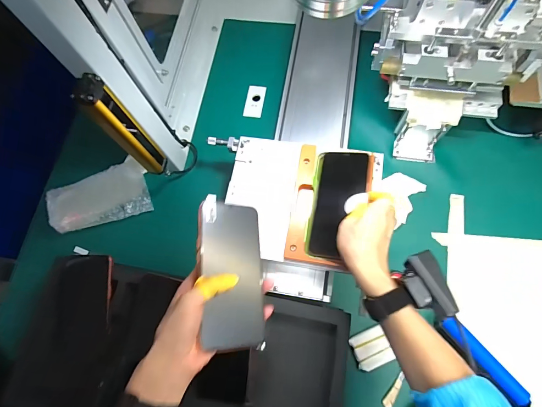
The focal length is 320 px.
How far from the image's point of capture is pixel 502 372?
47.8cm

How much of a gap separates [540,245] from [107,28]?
801 millimetres

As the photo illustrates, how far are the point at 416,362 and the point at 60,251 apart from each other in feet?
2.00

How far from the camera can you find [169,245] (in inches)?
24.51

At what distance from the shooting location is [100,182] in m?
0.62

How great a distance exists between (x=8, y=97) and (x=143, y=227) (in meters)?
0.38

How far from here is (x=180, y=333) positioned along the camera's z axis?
0.31m

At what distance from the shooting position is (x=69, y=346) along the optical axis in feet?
1.61

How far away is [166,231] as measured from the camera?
62.5 cm

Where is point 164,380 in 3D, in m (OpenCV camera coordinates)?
(-0.100, 0.166, 0.296)

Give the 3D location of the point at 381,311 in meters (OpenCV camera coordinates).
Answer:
(0.117, 0.114, 0.336)

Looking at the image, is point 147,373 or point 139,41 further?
point 139,41

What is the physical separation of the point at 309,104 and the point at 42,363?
0.60m

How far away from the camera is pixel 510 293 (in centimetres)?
61.3

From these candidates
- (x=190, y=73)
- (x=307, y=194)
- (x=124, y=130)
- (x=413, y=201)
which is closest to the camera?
(x=124, y=130)

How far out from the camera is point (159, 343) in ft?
0.99

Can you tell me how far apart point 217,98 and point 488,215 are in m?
0.60

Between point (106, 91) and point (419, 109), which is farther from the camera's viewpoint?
point (419, 109)

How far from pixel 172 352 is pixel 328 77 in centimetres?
50.7

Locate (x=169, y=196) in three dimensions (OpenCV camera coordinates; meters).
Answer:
(-0.204, -0.015, 0.630)

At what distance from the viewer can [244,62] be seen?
702mm

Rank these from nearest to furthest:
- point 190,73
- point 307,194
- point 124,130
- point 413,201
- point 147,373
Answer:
point 147,373
point 124,130
point 307,194
point 413,201
point 190,73

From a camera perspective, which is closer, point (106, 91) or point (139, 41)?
point (106, 91)
